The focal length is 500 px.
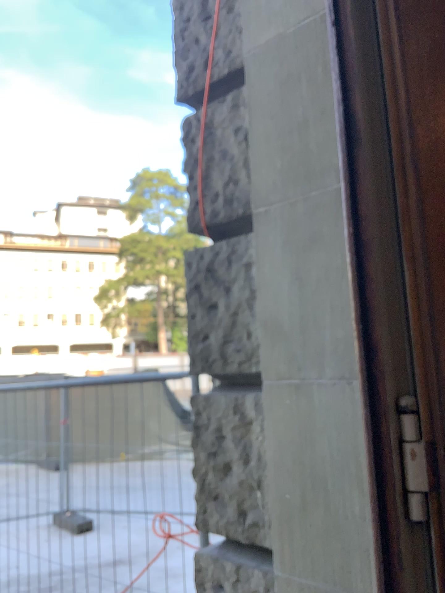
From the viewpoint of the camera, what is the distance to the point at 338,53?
1.12m

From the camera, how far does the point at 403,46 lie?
41.7 inches

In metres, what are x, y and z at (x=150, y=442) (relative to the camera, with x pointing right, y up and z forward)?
(-0.32, -0.68, 2.25)

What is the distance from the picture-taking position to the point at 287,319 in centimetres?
139

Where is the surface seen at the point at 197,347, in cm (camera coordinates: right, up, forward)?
(-8, -20, 173)

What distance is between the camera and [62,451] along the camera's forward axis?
2.55 m

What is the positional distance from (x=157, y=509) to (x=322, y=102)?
1755 mm

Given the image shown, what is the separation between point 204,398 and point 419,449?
2.85ft

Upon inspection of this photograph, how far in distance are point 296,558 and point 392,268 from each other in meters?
0.81

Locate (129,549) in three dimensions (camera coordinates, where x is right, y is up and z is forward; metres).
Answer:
(-0.41, -1.15, 2.24)

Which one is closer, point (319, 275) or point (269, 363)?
point (319, 275)

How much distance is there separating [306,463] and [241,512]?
0.37 metres

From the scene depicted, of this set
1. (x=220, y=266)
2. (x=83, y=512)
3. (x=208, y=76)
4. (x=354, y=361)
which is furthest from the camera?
(x=83, y=512)

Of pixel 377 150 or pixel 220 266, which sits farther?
pixel 220 266

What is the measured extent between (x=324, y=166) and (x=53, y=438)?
2.06 meters

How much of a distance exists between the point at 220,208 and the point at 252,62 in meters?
0.47

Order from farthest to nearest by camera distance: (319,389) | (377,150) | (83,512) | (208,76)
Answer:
1. (83,512)
2. (208,76)
3. (319,389)
4. (377,150)

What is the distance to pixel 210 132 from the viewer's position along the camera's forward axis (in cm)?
178

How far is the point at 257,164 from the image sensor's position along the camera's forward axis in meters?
1.53

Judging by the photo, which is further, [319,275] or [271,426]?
[271,426]

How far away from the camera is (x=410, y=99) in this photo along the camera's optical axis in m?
1.03

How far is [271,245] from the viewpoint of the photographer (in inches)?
57.6

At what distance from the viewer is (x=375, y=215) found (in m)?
1.07
